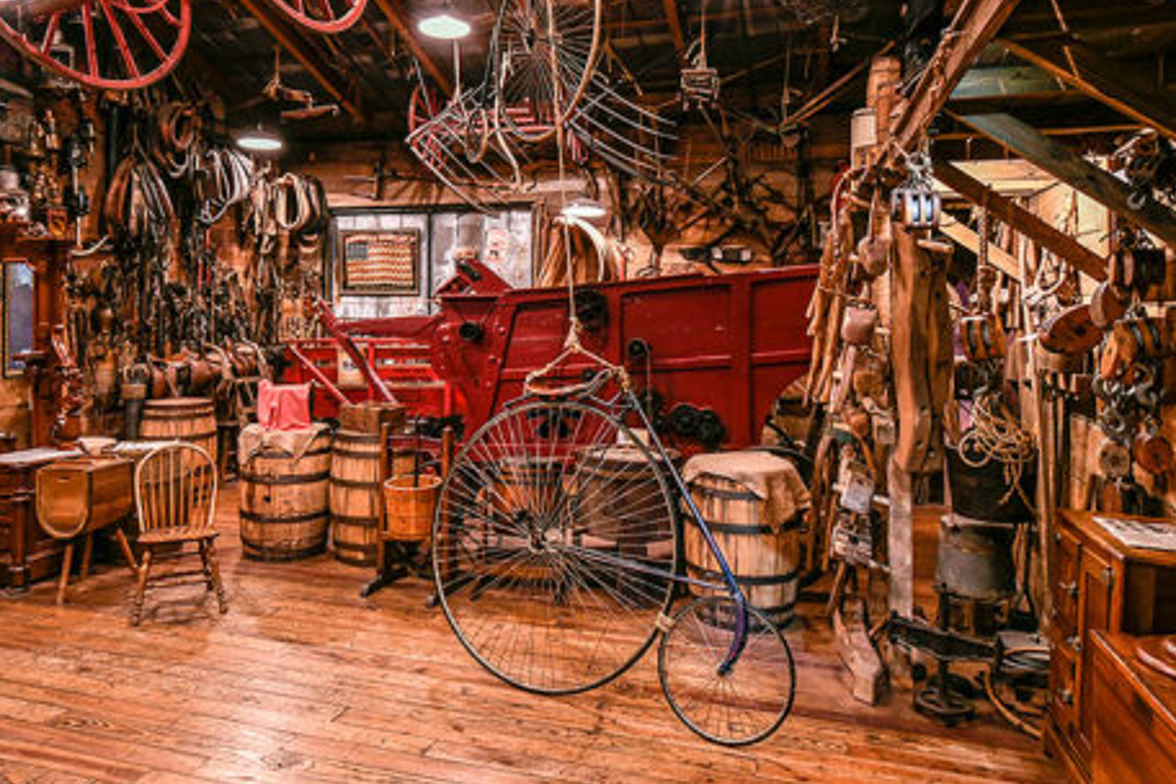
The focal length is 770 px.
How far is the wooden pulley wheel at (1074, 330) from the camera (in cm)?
314.3
